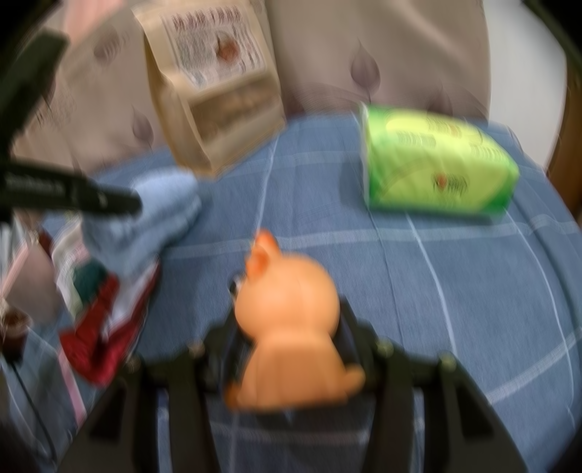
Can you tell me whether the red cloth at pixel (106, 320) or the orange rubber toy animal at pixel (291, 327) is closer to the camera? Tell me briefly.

Going with the orange rubber toy animal.

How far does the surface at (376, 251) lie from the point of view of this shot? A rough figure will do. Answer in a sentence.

It's roughly 145mm from the lens.

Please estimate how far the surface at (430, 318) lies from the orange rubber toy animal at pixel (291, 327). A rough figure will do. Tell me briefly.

Around 87mm, point to point.

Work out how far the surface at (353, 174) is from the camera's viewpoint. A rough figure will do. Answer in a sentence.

The camera is 205mm from the surface at (353, 174).

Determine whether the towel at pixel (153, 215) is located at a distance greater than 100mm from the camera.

yes

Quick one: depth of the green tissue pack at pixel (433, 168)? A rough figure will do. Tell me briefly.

Depth: 126mm.

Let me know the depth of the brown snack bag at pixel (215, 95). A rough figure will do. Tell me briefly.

Roughly 198mm from the viewpoint.

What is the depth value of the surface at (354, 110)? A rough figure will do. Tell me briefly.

Close to 333mm.

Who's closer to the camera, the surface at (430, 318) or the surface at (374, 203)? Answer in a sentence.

The surface at (430, 318) is the nearer one.

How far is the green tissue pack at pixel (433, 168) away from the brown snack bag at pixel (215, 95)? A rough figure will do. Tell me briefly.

Approximately 228mm.

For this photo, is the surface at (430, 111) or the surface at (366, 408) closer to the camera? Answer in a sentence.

The surface at (366, 408) is closest.

